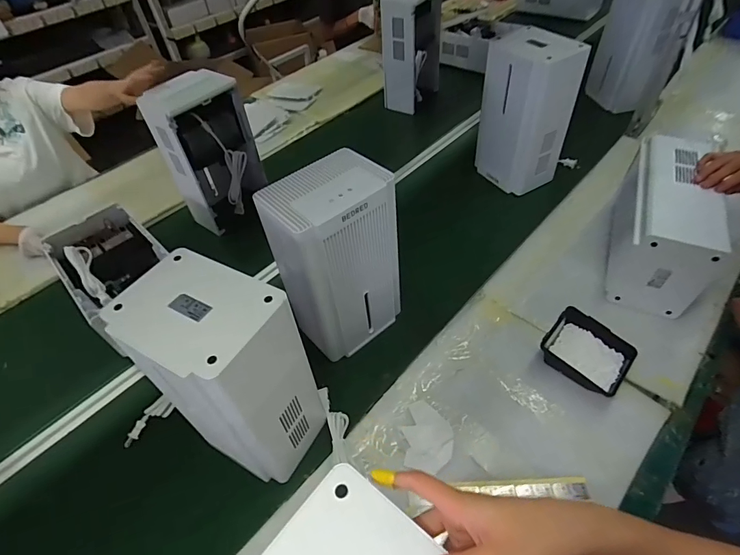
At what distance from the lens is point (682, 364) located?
0.72 m

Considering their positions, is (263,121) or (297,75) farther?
(297,75)

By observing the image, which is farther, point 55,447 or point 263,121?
point 263,121

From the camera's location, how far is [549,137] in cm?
100.5

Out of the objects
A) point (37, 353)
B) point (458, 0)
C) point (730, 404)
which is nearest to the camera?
point (730, 404)

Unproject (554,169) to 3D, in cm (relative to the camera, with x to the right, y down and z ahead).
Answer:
(49.1, -28.7, 108.4)

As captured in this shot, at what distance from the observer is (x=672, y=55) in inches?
42.71

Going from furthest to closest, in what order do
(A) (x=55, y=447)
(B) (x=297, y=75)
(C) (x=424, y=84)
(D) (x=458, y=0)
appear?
1. (D) (x=458, y=0)
2. (B) (x=297, y=75)
3. (C) (x=424, y=84)
4. (A) (x=55, y=447)

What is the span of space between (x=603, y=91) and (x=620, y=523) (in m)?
1.46

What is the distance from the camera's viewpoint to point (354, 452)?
26.50 inches

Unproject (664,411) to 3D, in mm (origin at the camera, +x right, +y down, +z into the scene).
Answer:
(506, 230, 699)

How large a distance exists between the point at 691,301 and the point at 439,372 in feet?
1.63

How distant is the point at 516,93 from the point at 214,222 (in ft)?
2.68

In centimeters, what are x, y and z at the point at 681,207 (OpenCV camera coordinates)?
(61.6, -13.9, 80.5)

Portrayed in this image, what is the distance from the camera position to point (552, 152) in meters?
1.05

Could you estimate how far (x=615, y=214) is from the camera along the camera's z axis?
0.99 meters

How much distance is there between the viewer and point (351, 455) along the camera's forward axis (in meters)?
0.66

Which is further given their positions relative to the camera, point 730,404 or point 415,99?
point 415,99

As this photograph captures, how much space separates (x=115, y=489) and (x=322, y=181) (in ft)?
2.20

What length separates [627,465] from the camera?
64.1 cm

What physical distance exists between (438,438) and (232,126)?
84.7 cm

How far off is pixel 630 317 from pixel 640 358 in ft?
0.39

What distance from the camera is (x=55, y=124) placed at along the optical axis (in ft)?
3.97
